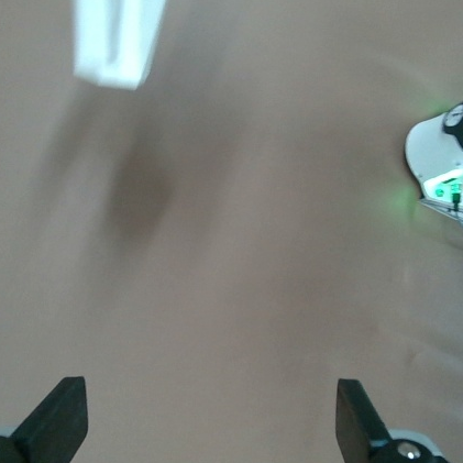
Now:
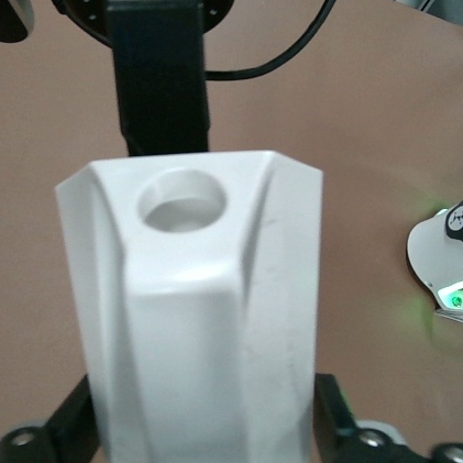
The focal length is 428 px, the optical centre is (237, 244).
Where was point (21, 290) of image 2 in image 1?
[69, 129]
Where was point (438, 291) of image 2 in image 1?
[424, 182]
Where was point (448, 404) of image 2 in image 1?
[413, 274]
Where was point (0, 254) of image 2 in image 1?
[51, 95]
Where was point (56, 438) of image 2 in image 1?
on the gripper
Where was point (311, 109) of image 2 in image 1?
out of view
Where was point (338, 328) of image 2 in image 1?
[333, 200]
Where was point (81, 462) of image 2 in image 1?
on the gripper
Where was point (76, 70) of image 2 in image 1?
out of view
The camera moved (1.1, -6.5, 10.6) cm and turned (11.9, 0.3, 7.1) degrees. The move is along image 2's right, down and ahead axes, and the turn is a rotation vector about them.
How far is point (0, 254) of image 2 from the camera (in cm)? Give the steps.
In image 1: (51, 95)
Lens distortion: small
With the camera's turn undone = (51, 95) rotated by (-11.9, -0.3, -7.1) degrees = (45, 212)
Parallax in x = 45 − 0 = 45 px
Pixels from centre = 45 − 237 = -192 px
Depth = (focal length × move right − pixels from centre × move ahead) / parallax = (428 × 1.1 − (-192) × 10.6) / 45 = (470.8 − (-2035.2)) / 45 = 2506 / 45 = 55.7 cm
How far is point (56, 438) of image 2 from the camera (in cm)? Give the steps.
In image 1: it moves with the camera, so can't triangulate
Depth ≈ 11.5 cm
